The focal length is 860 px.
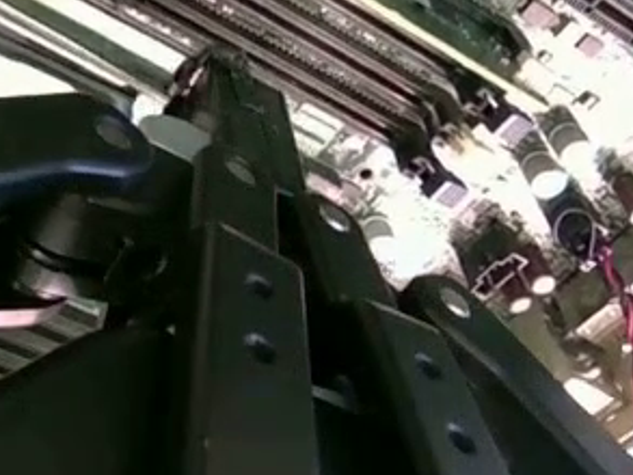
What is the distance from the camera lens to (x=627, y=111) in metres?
0.209

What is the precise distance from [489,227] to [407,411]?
0.142 meters

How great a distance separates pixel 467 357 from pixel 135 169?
0.162 feet

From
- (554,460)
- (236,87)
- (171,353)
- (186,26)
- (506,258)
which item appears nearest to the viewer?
(171,353)

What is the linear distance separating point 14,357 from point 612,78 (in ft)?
0.555

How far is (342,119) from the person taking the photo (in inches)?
7.59

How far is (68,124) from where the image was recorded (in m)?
0.108

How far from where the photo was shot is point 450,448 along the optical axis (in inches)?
3.45

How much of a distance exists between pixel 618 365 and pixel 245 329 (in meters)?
0.174

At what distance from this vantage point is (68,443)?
72 millimetres

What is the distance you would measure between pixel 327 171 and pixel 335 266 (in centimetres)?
9.3

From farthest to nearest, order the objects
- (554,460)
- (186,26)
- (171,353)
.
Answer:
(186,26)
(554,460)
(171,353)

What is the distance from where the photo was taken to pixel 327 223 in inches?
5.00

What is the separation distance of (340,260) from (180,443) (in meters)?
0.051

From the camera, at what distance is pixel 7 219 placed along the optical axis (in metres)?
0.104

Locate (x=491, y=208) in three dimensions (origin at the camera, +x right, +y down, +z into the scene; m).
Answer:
(0.043, -0.008, 0.223)

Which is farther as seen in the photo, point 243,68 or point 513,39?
point 513,39

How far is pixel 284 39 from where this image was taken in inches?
7.06

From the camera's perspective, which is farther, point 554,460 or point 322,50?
point 322,50

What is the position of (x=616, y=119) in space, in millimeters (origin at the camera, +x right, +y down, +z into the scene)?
(69, -28, 210)

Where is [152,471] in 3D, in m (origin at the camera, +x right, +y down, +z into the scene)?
(-0.014, 0.020, 0.074)

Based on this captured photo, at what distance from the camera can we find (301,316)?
9.6 centimetres

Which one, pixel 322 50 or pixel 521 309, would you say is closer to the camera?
pixel 322 50
